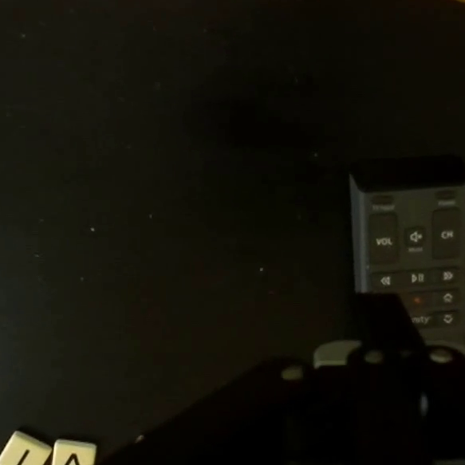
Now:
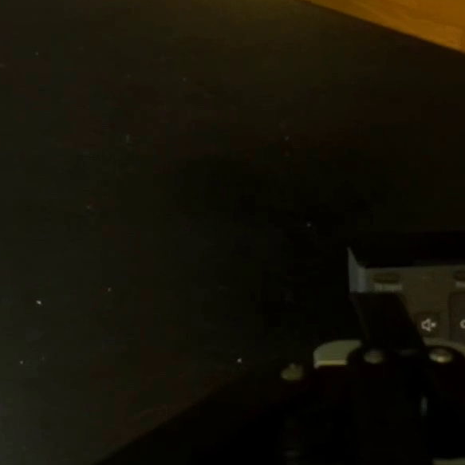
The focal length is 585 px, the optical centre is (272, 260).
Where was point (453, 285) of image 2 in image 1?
[436, 204]
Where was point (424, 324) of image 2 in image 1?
[412, 236]
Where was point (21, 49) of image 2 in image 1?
[58, 7]
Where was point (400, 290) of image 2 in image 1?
[393, 210]
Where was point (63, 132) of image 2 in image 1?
[101, 82]
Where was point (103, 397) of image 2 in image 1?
[150, 303]
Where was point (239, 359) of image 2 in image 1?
[260, 268]
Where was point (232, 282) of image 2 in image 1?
[252, 206]
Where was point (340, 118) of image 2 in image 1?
[342, 61]
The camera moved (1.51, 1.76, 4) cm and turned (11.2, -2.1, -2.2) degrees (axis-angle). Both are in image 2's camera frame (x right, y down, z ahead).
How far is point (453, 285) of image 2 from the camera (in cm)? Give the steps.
Same point in image 1: (436, 204)
Lens distortion: small
With the camera's turn undone = (436, 204) rotated by (-11.2, 2.1, 2.2) degrees = (460, 326)
Parallax in y = 326 - 285 = 41 px
Pixels from centre = 326 - 260 = 66 px
Depth = (focal length * move down - pixels from centre * move ahead) / parallax = (585 * 1.76 - 66 * 4) / 41 = (1029.6 - 264) / 41 = 765.6 / 41 = 18.7 cm
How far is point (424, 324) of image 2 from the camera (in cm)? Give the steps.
Same point in image 1: (412, 236)
Lens distortion: small
With the camera's turn undone = (412, 236) rotated by (-11.2, 2.1, 2.2) degrees = (435, 357)
Parallax in y = 357 - 324 = 33 px
Pixels from centre = 357 - 260 = 97 px
Depth = (focal length * move down - pixels from centre * move ahead) / parallax = (585 * 1.76 - 97 * 4) / 33 = (1029.6 - 388) / 33 = 641.6 / 33 = 19.4 cm
